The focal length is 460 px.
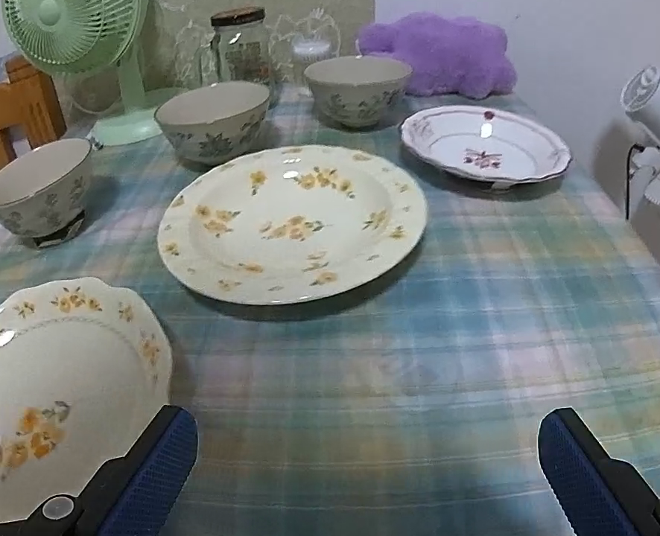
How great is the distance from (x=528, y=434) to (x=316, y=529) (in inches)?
4.87

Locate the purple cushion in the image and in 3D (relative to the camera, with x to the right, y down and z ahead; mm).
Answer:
(437,52), at (142, -296, 566)

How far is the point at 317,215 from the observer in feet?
1.244

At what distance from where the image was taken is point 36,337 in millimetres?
280

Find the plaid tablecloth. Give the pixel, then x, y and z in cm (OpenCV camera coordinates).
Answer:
(445,342), at (7.1, 4.6, 27.7)

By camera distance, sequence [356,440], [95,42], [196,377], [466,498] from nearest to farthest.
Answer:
[466,498], [356,440], [196,377], [95,42]

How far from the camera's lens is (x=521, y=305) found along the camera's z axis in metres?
0.296

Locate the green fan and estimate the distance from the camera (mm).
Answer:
(72, 0), 388 mm

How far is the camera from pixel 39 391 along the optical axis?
0.826 feet

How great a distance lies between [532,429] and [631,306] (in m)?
0.141

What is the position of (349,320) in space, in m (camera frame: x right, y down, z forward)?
(0.013, 0.034, 0.297)

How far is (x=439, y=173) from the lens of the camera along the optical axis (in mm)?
434

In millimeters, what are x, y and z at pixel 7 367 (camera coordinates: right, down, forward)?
(-231, 67, 262)

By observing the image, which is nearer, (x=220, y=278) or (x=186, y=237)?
(x=220, y=278)

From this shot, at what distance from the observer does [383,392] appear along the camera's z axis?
0.829 ft

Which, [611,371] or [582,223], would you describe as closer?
[611,371]

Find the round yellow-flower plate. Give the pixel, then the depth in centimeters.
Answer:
[292, 223], 37.5 centimeters

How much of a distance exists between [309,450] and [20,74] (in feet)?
2.509

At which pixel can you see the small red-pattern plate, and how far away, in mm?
[486, 149], 463 mm

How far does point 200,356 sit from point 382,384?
115mm

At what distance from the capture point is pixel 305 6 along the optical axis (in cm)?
60.8

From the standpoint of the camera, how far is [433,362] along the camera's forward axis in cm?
26.5
